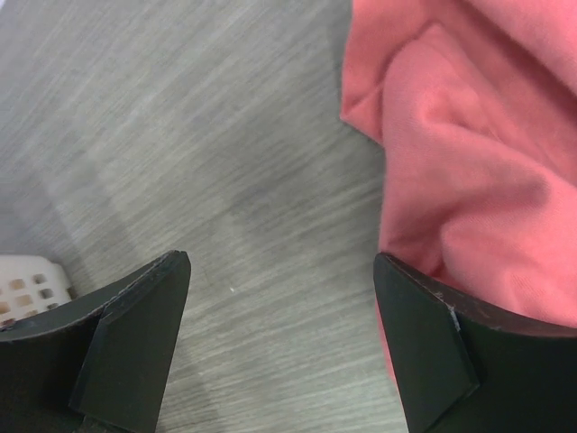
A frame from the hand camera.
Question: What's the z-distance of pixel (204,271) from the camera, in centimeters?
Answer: 19.5 cm

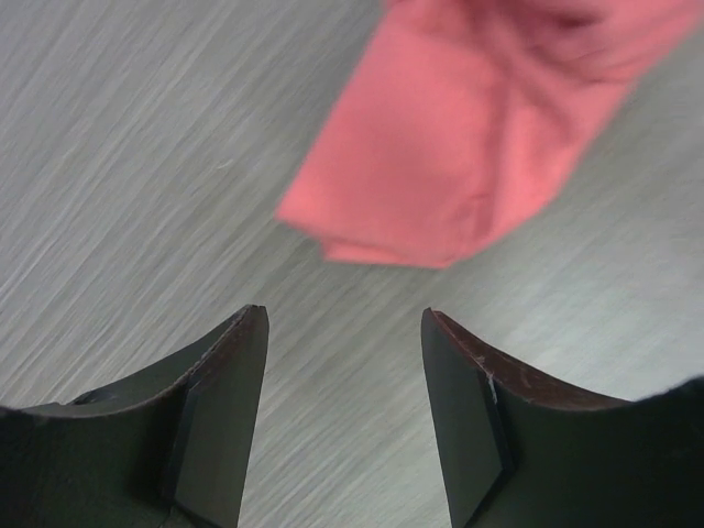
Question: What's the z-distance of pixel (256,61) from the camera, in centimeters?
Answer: 22.4 cm

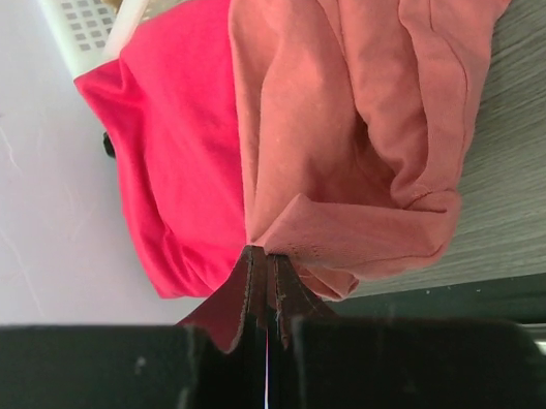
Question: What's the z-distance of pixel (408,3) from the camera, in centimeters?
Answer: 16.3 cm

